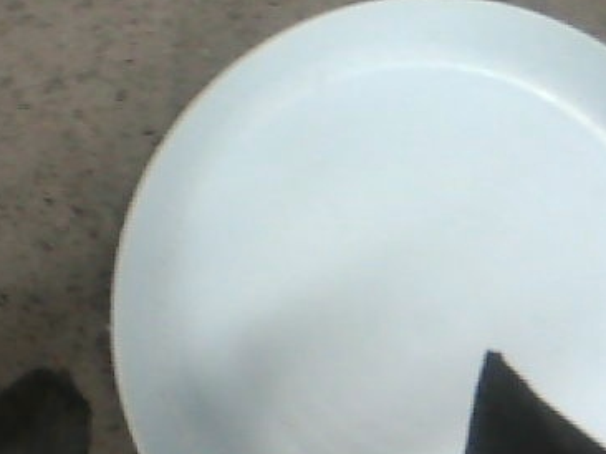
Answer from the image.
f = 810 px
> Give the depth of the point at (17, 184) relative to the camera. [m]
The distance from the camera to the point at (17, 184) is 0.228 metres.
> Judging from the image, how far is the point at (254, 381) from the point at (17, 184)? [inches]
The estimated distance from the point at (17, 184) to the point at (254, 381) is 3.4 inches.
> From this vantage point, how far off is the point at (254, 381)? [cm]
The estimated depth of the point at (254, 381) from the camera is 22.3 centimetres.
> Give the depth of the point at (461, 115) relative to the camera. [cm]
The estimated depth of the point at (461, 115) from the camera is 25.2 centimetres.
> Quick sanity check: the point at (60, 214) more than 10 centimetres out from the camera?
yes
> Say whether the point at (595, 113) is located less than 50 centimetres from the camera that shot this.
yes
